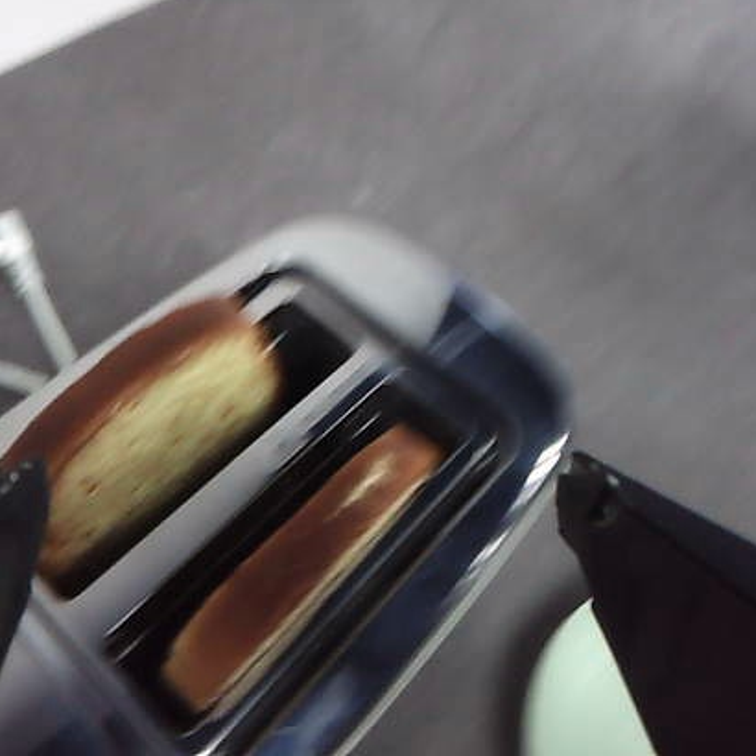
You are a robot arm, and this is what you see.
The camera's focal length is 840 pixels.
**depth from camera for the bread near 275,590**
The camera is 25.3 centimeters from the bread near 275,590.

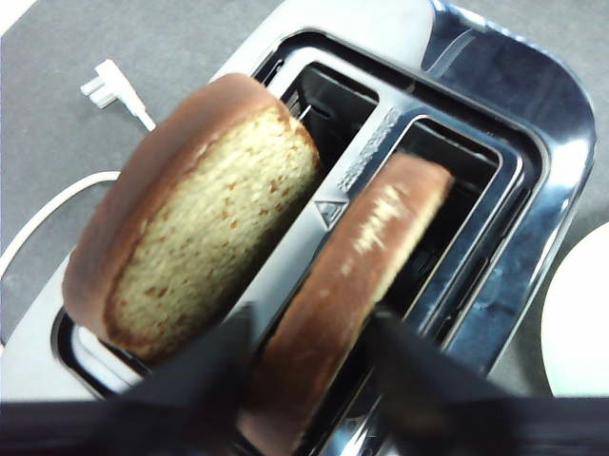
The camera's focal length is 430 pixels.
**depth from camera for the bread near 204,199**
The camera is 14.3 centimeters from the bread near 204,199.

